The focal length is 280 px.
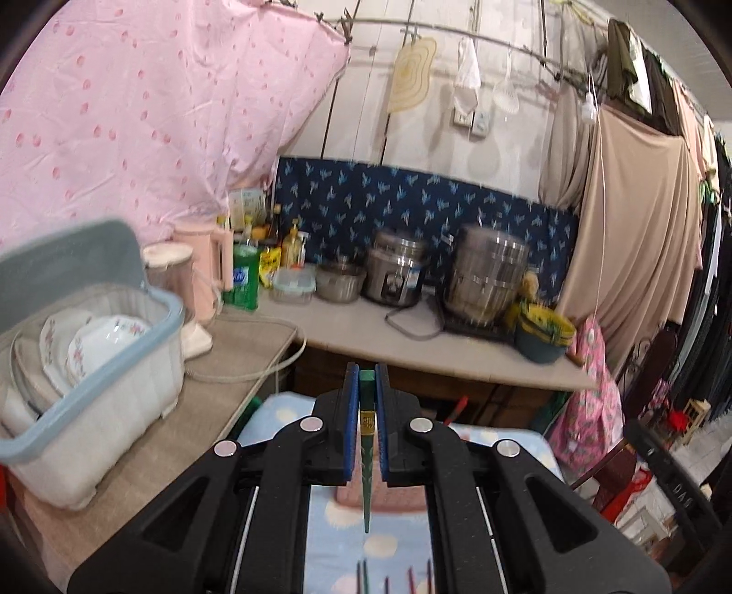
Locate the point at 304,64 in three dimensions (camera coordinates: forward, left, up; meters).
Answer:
(0.862, 0.261, 0.979)

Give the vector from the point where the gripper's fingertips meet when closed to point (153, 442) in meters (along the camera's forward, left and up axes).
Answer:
(0.177, 0.343, -0.199)

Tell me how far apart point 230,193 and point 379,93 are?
831 mm

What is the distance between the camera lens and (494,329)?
949 mm

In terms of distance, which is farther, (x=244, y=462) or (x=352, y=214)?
(x=352, y=214)

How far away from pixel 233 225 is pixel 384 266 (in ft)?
2.057

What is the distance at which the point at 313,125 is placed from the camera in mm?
1174

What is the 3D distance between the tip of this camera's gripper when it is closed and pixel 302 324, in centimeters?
72.7

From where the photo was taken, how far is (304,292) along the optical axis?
0.912m

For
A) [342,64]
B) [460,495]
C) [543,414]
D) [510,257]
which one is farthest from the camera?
[342,64]

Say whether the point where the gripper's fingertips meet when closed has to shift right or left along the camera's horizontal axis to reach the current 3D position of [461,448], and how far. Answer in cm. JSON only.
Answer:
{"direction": "right", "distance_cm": 2.5}

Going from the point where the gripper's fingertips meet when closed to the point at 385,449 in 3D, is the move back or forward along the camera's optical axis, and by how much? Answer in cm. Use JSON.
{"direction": "back", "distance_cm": 5.9}

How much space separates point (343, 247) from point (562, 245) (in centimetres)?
105.0

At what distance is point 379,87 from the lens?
42.45 inches

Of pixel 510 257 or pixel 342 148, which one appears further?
pixel 342 148

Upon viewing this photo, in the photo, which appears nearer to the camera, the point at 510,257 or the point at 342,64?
the point at 510,257

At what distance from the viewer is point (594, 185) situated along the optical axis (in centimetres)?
87.8

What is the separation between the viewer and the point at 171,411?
1.246 feet

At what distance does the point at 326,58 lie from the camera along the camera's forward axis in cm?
91.8

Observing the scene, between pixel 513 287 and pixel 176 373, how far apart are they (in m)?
0.987

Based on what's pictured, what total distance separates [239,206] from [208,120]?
425 mm

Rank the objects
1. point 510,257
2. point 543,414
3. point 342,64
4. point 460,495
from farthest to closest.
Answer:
1. point 342,64
2. point 543,414
3. point 510,257
4. point 460,495

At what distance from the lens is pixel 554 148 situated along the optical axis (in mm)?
1018

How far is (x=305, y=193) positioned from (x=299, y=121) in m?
0.355

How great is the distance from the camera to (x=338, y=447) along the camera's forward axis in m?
0.071

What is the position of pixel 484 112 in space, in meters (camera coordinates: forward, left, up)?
(1.049, -0.560, 0.880)

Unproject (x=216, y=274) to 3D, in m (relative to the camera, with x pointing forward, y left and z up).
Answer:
(0.654, 0.391, 0.058)
